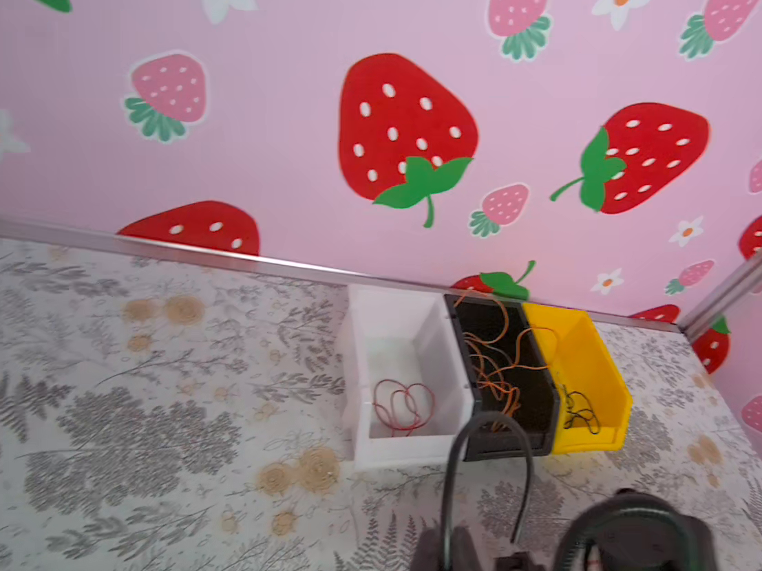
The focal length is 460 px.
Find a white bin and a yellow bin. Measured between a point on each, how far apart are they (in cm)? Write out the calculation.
White bin: at (394, 338), depth ≈ 60.0 cm
Yellow bin: at (582, 367), depth ≈ 67.1 cm
Gap across the image ≈ 27.0 cm
Depth gap = 67.1 − 60.0 = 7.1 cm
Straight-line distance = √(gap across the image² + depth gap²) = √(27.0² + 7.1²) = 27.9 cm
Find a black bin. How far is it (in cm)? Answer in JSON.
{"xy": [476, 318], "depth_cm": 60.7}
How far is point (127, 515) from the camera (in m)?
0.371
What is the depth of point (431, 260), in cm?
69.2
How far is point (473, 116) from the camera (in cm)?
54.5
